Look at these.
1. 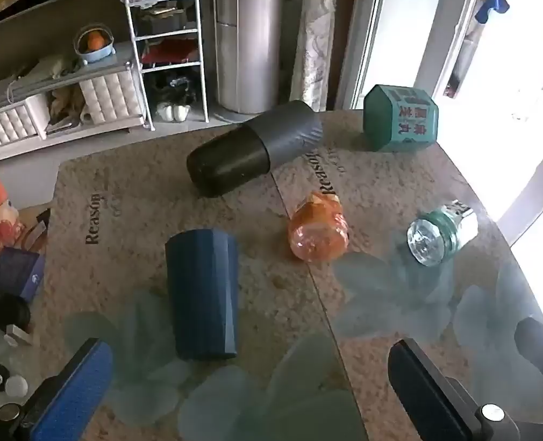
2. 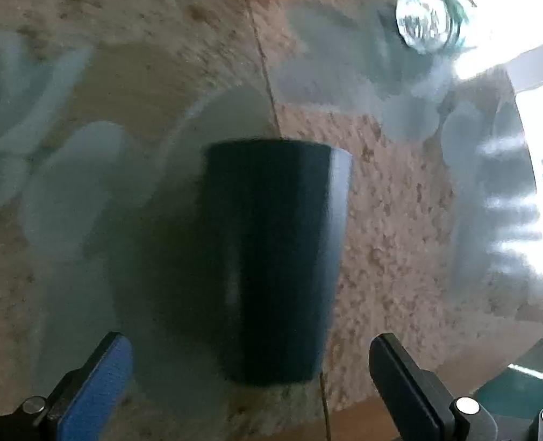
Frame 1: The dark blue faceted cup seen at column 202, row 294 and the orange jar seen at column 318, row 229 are 13.3 centimetres apart.
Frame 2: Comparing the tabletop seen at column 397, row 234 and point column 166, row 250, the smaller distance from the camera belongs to point column 166, row 250.
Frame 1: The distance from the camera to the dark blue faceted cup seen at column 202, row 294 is 28.0 centimetres.
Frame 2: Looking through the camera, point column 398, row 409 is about 8.4 centimetres away.
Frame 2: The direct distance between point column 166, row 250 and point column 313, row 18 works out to 20.7 centimetres.
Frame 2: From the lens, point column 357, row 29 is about 23.8 centimetres away.
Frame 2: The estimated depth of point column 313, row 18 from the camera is 22.7 centimetres.
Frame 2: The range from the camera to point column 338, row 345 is 21.2 centimetres.
